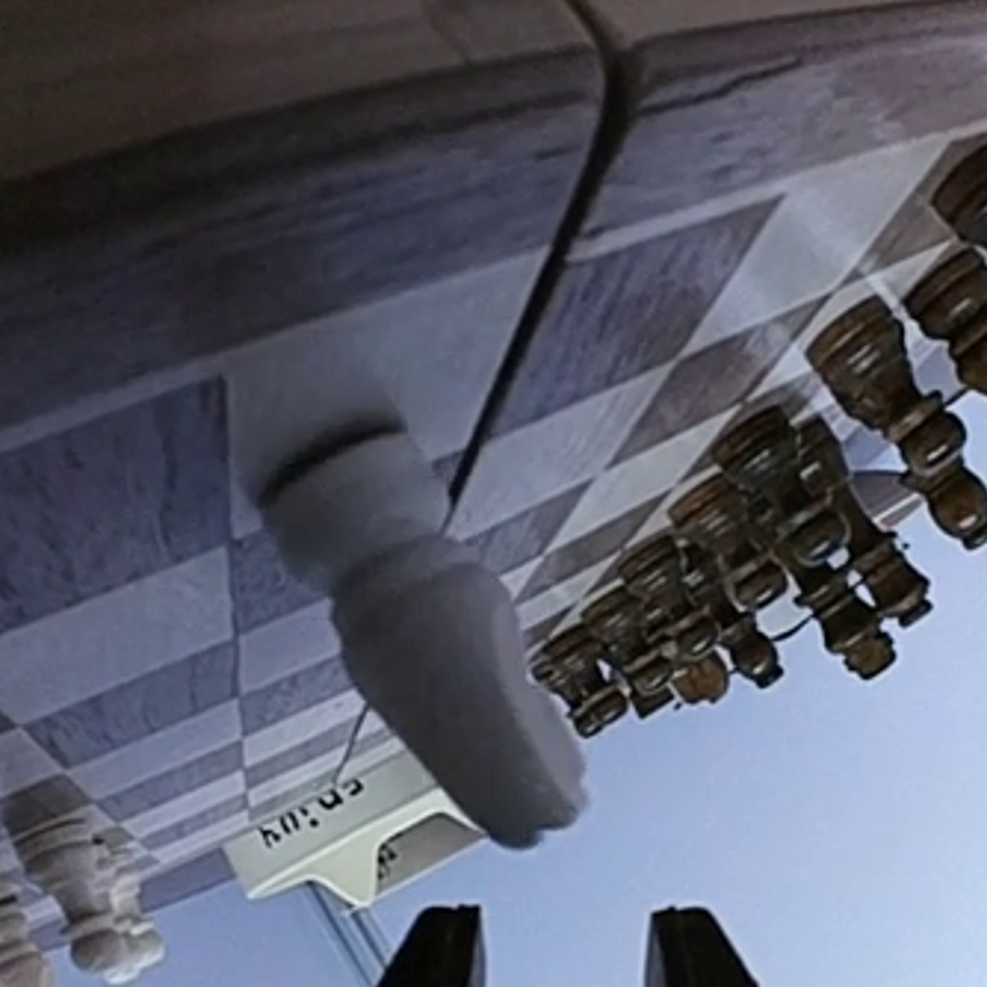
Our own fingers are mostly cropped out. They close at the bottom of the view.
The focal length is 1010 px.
TCP approach distance the square checked wooden board at (548, 149) ... 0.006 m.
wrist-cam end effector alignment to the square checked wooden board at (548, 149) ... Left by 0.002 m; up by 0.077 m.
